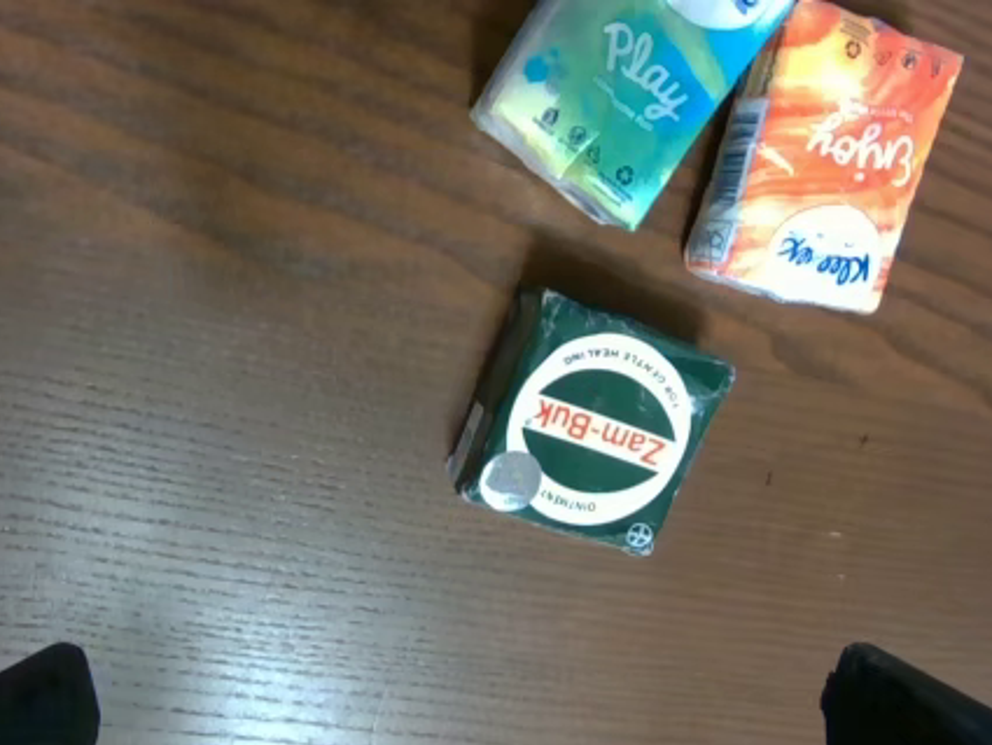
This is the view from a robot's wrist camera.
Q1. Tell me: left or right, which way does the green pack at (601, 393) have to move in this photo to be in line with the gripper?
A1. left

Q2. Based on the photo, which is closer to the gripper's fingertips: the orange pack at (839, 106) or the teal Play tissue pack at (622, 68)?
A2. the teal Play tissue pack

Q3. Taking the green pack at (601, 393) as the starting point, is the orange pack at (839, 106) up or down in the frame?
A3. up

